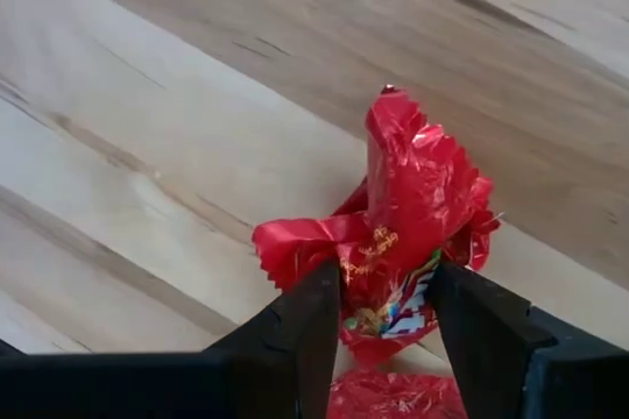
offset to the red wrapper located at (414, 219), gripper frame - right: 3 millimetres, up: 22 millimetres, back: 14 millimetres
